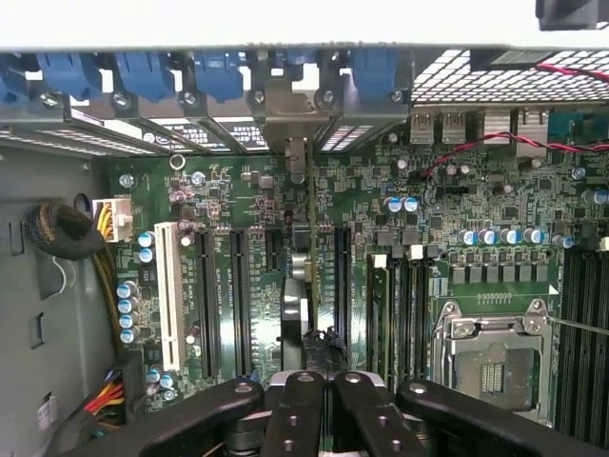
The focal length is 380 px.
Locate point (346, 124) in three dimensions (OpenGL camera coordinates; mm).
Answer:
(14, 36, -122)

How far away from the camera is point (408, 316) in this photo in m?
0.230

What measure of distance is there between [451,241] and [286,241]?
100 millimetres

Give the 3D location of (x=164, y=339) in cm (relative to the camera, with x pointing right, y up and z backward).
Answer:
(-8.0, -6.1, -21.5)

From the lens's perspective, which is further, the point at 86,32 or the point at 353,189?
the point at 353,189

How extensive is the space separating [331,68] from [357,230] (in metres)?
0.128

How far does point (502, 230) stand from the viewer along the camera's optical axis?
227mm

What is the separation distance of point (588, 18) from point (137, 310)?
235 millimetres

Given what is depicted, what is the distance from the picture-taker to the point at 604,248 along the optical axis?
21.5 centimetres

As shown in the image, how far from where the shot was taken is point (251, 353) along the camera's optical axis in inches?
9.10

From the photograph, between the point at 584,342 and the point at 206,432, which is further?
the point at 584,342

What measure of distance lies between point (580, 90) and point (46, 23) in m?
0.201

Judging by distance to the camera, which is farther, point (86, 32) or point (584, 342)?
point (584, 342)

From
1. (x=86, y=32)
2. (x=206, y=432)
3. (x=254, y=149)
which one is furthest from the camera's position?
(x=254, y=149)

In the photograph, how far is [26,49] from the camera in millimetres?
70

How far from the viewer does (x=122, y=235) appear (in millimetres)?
207

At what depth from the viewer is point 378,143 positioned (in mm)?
220

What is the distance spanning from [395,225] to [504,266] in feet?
0.233

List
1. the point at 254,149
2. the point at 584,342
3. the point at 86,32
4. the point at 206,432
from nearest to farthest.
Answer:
the point at 86,32
the point at 206,432
the point at 254,149
the point at 584,342

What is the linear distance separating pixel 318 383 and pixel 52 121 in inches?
4.31

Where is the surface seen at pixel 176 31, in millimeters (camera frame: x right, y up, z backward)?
(-24, 37, -69)

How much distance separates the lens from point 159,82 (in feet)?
0.322

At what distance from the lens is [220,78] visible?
3.87 inches
